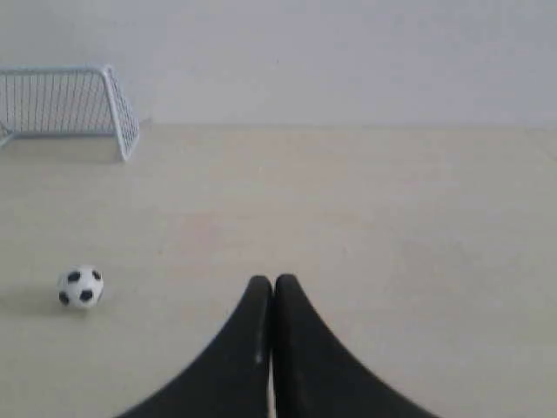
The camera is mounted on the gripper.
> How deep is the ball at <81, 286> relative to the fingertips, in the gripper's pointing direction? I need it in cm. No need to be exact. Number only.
19
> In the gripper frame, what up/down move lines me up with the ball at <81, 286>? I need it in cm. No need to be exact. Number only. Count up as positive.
-12
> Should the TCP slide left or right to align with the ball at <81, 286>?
left
